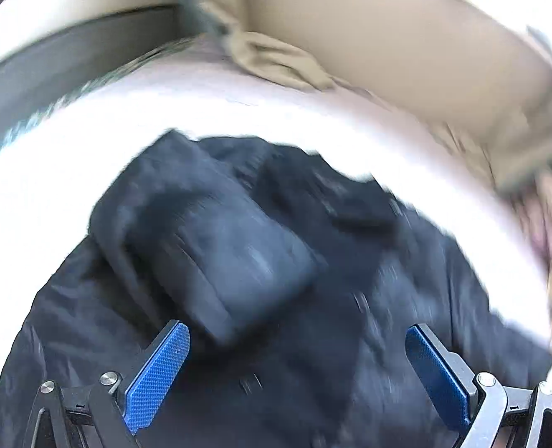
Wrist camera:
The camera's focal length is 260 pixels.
Q1. Who's farther from the camera here, the point at <501, 164> or the point at <112, 363>?
A1. the point at <501, 164>

Q2. Who's farther from the camera here, the point at <450, 252> or the jacket near <256, 299>?
A2. the point at <450, 252>

Q3. Who's farther from the camera here, the point at <92, 373> or the point at <239, 150>?
A3. the point at <239, 150>

Q4. Who's farther from the camera here, the point at <144, 303> or the point at <271, 196>?
A4. the point at <271, 196>

